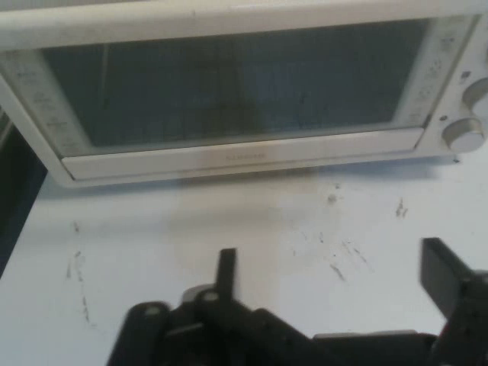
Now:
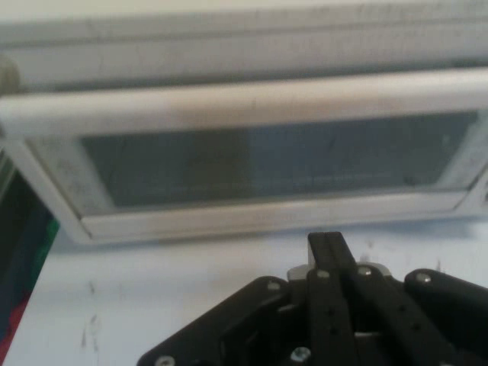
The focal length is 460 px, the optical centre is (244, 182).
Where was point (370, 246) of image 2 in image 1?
[338, 187]
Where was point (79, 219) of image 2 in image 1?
[60, 160]
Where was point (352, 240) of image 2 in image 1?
[322, 182]
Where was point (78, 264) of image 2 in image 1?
[64, 207]
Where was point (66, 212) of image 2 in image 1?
[47, 149]
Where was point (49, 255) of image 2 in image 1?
[38, 200]
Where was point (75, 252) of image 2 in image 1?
[62, 197]
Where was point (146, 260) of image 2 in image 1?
[128, 203]
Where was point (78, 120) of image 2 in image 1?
[40, 36]
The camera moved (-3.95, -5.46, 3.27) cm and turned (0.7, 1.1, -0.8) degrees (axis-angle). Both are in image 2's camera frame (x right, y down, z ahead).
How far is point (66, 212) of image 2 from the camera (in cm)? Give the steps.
In image 1: (47, 149)
Lens distortion: small
With the camera's turn undone = (47, 149) rotated by (-0.7, -1.1, 0.8) degrees = (37, 152)
Disparity in y = 152 − 212 = -60 px
Pixels from centre = 152 − 182 = -30 px
Depth = (focal length × move down − pixels from centre × move ahead) ÷ disparity = (460 × (-5.46) − (-30) × 3.27) ÷ (-60) = (-2511.6 − (-98.1)) ÷ (-60) = -2413.5 ÷ (-60) = 40.2 cm
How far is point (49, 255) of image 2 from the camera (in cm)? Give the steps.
In image 1: (38, 200)
Lens distortion: small
With the camera's turn undone = (38, 200) rotated by (-0.7, -1.1, 0.8) degrees = (27, 203)
Disparity in y = 203 − 255 = -52 px
Pixels from centre = 203 − 182 = 21 px
Depth = (focal length × move down − pixels from centre × move ahead) ÷ disparity = (460 × (-5.46) − 21 × 3.27) ÷ (-52) = (-2511.6 − 68.67) ÷ (-52) = -2580.27 ÷ (-52) = 49.6 cm
